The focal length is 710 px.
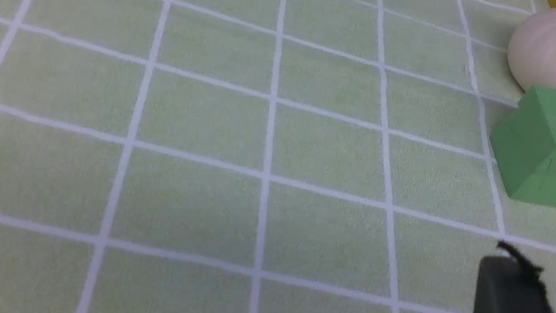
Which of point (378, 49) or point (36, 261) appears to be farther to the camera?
point (378, 49)

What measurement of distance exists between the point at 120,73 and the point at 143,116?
2.1 cm

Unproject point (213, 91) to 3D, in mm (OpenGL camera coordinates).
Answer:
(-24, 24, -267)

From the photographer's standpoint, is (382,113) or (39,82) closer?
(39,82)

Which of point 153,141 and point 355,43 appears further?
point 355,43

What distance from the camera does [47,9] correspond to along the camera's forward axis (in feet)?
0.87

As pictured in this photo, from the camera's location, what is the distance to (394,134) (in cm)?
28.6

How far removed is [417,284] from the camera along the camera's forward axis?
0.24m

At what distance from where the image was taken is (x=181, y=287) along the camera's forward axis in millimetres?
213

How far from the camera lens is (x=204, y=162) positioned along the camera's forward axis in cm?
24.5

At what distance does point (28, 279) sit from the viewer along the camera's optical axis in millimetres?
200

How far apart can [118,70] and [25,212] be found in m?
0.07

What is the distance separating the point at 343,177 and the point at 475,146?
0.07 metres

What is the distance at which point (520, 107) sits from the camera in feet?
0.94

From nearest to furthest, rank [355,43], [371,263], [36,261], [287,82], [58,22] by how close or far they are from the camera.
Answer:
[36,261] → [371,263] → [58,22] → [287,82] → [355,43]

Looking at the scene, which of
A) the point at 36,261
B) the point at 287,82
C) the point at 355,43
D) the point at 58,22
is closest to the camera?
the point at 36,261

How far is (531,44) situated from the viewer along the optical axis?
1.049 feet

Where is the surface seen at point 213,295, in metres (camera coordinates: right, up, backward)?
(-0.019, -0.041, -0.215)

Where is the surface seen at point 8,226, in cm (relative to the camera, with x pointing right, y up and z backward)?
(-7.6, -2.0, -20.8)

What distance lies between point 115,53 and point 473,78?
6.44 inches

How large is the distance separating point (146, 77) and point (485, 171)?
0.461ft

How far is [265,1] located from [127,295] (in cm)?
15.4

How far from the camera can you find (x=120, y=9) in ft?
0.91
